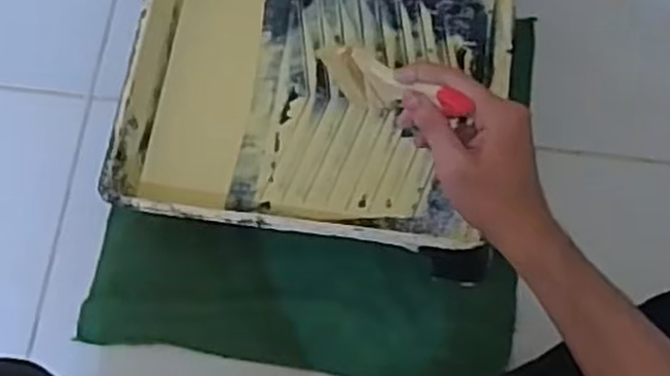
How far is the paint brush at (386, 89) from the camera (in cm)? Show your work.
Edges: (321, 50), (469, 116)
Physical size across the line of sight ~ 12.0 cm
Size in pixels = sqrt((469 - 321)**2 + (116 - 50)**2) = 162 px
Focal length ~ 780 px
Depth = focal length * physical size / size in pixels = 780 * 12.0 / 162 = 57.8 cm
